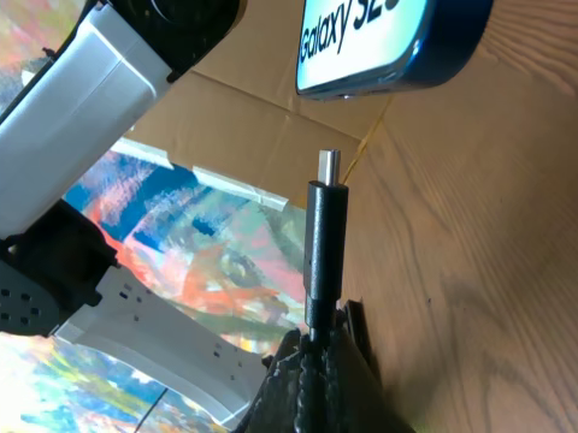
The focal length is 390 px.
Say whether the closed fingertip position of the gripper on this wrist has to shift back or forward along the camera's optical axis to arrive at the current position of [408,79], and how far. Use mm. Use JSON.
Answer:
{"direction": "back", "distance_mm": 42}

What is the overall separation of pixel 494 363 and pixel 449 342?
6.3 centimetres

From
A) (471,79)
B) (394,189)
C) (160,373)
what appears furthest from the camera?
(394,189)

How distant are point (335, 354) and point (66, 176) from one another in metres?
0.25

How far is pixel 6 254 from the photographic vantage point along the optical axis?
11.18 inches

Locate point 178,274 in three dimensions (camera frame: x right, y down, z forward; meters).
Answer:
(-0.298, 0.159, 1.077)

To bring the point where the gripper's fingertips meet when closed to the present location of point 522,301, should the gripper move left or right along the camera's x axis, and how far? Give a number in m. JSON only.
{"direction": "right", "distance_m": 0.194}

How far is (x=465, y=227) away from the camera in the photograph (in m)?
0.43

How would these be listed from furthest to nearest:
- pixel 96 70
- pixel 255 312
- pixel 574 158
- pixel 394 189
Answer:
pixel 255 312 > pixel 394 189 > pixel 574 158 > pixel 96 70

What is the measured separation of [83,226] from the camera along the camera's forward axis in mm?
344

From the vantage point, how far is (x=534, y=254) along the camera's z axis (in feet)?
1.07

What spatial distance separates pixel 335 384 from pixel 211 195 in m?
0.91

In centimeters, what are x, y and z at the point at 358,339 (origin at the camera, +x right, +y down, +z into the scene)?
(10.0, 17.7, 55.7)

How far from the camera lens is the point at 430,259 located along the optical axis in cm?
47.1

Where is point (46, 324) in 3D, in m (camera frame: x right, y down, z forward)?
(-0.185, 0.083, 0.305)

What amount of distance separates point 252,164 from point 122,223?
375mm

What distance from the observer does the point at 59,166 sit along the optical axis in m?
0.26

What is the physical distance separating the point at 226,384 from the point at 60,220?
0.22 meters

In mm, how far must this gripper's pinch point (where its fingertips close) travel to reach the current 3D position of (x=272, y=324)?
1101

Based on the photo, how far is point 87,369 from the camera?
3.856 feet

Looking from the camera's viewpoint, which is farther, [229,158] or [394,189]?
[229,158]

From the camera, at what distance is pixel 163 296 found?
1.11 m

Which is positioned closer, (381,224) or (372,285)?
(372,285)

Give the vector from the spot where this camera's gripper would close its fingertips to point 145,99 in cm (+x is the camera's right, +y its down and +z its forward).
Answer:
(-9.1, -10.6, 14.5)

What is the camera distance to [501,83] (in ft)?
1.49

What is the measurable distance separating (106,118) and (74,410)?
1350 mm
